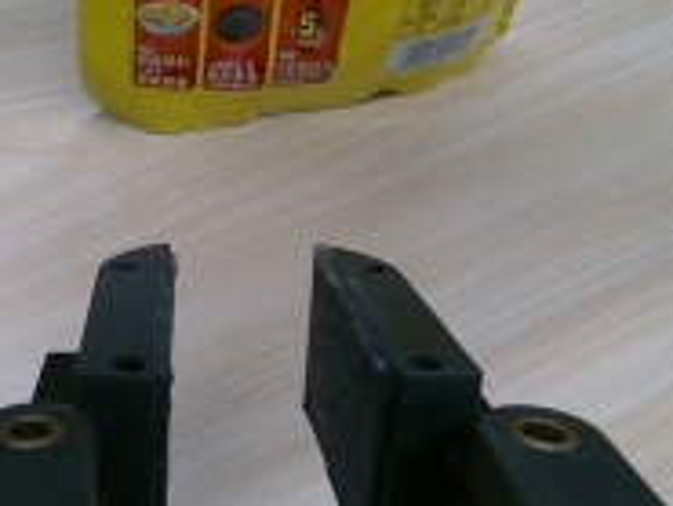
Is the point at (445,20) more remote from the camera than the point at (423,344)?
Yes
Where along the depth axis is the point at (445,282), counting from the camera? I need it in m. Digits only.
0.203
Need to know how much deeper the point at (623,336) is than the point at (474,442). I need it in m. Digits only.
0.124
What distance is the point at (132,136) from the camera at? I need it in m. Digits only.
0.214
Tell me the distance between the camera and the point at (591,413). I need it in m. Digits only.
0.187
